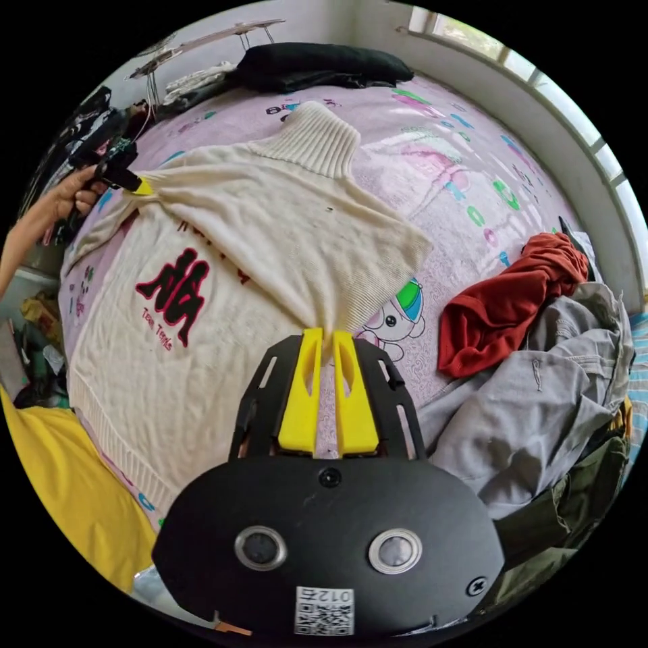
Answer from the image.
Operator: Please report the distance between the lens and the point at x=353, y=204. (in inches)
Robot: It's 7.8 inches away.
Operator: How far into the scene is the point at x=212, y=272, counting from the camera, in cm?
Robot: The camera is 19.1 centimeters from the point at x=212, y=272.
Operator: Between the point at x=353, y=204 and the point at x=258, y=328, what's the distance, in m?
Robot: roughly 0.181 meters
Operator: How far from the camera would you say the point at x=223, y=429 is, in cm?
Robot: It's roughly 18.3 centimeters from the lens.
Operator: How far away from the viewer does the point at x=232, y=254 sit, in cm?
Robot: Approximately 18.5 centimeters.
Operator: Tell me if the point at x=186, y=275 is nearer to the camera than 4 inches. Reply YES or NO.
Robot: NO
